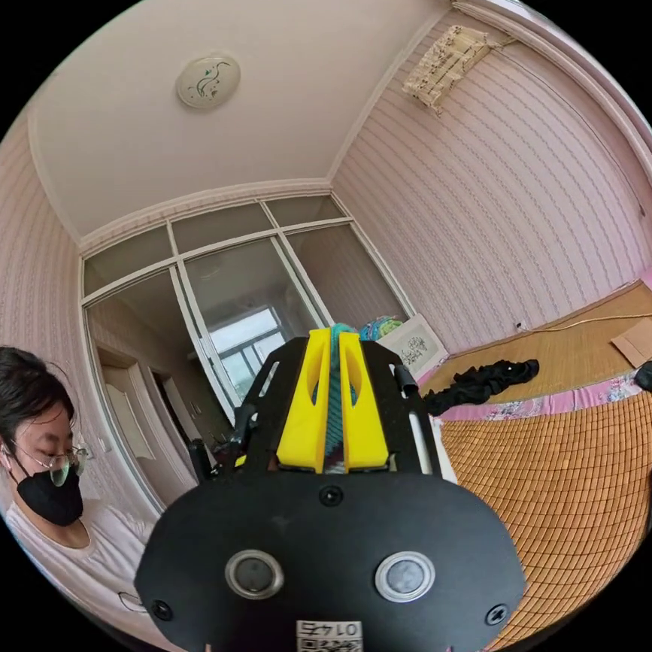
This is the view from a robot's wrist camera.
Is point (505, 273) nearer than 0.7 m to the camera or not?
No
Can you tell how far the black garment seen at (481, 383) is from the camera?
About 98.1 cm
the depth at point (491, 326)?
About 145.5 cm
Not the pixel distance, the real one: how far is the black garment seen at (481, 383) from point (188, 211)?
About 278.0 cm
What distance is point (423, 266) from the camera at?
About 184.2 cm
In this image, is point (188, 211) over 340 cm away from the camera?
No
